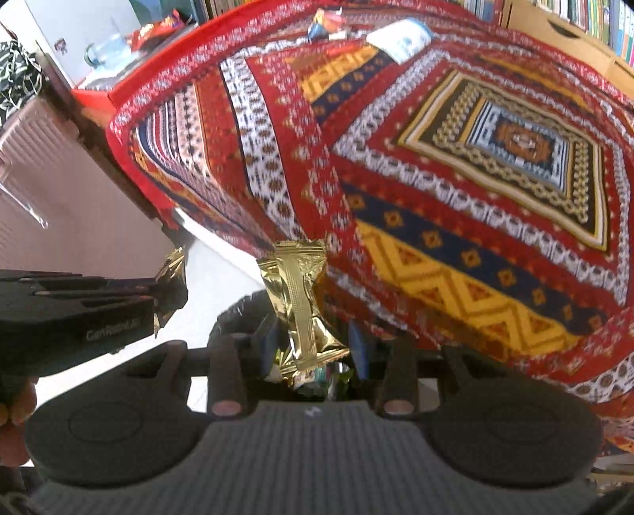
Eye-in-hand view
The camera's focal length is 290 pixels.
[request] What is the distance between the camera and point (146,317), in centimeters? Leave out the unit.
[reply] 12.7
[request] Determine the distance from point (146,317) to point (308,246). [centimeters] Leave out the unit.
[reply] 9.0
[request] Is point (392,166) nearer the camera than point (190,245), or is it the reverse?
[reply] point (392,166)
